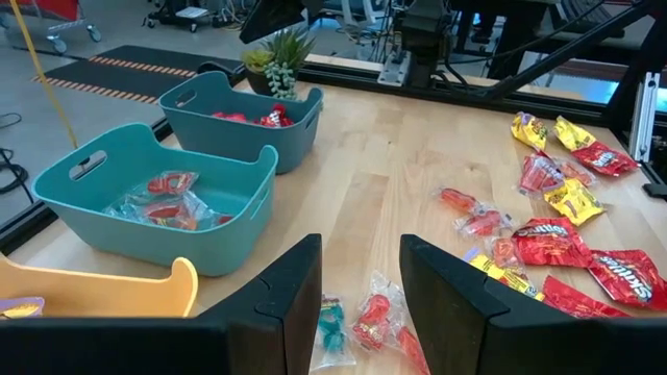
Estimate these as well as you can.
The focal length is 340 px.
How much should the claw move across and up or down to aim at the red packet near 623,270?
Answer:
11.1 in right and 5.4 in down
Identify whether the smooth teal plastic bin near 232,186 is left or right of the gripper in the image.
Answer:
left
Which side of the fingers is the yellow packet near 573,201 on, and how far over?
Answer:
11.2 in right
tcp to the yellow packet near 573,201 along the approach axis, how far
Answer:
11.5 in
